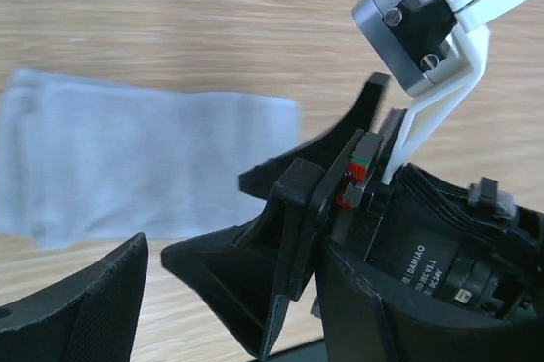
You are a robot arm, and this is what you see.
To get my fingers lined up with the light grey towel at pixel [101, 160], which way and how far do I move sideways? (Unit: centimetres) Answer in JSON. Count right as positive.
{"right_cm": -11.2}

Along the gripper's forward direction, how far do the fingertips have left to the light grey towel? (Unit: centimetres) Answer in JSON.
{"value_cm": 14.8}

